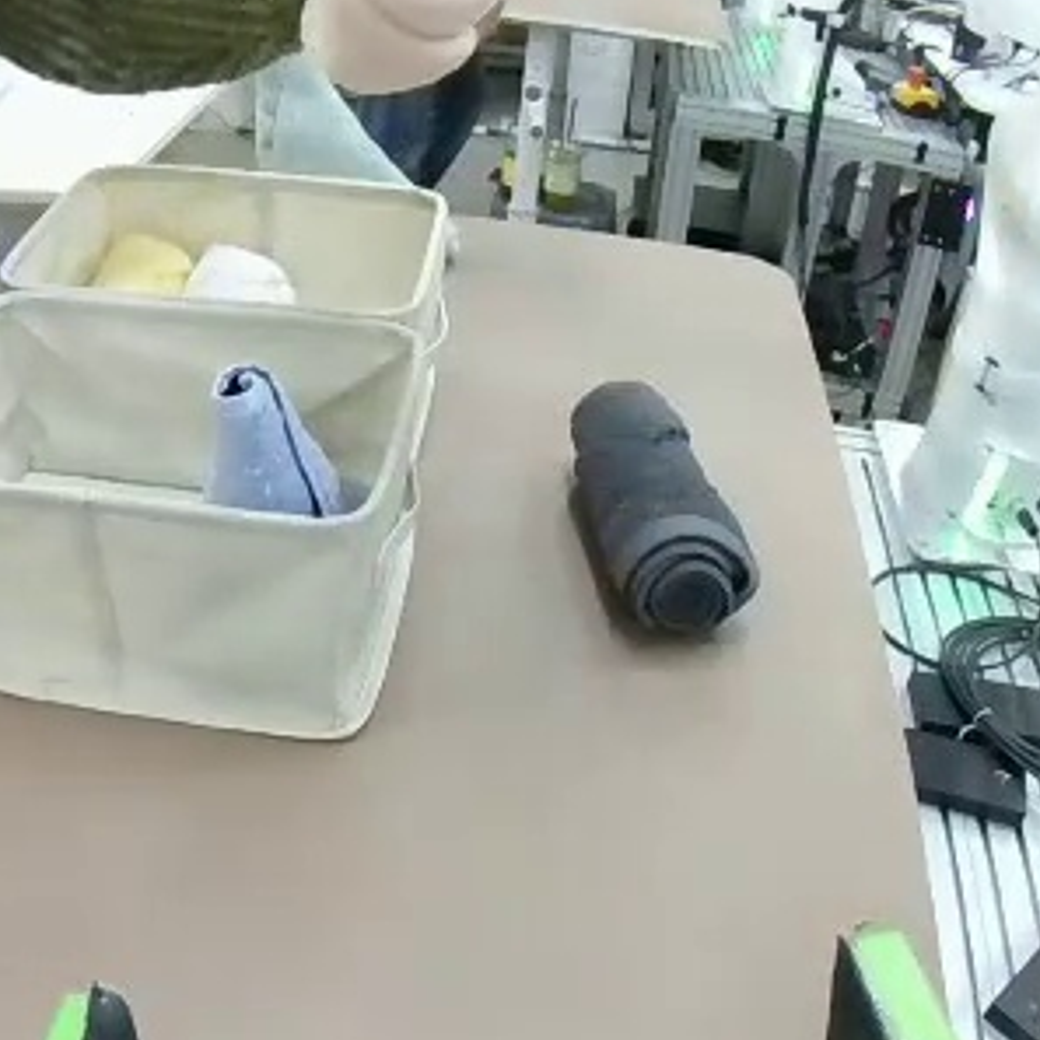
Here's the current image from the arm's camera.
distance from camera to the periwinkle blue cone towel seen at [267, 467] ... 59.2 centimetres.
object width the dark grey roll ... 8.1 centimetres.
